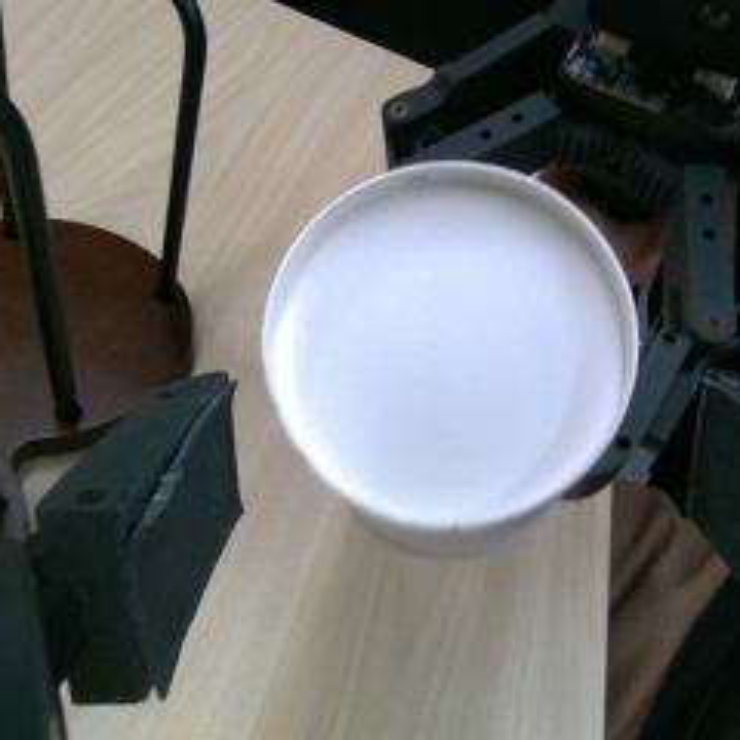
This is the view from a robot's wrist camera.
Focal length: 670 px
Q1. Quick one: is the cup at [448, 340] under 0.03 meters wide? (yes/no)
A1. No.

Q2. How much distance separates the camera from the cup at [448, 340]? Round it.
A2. Around 0.10 meters.

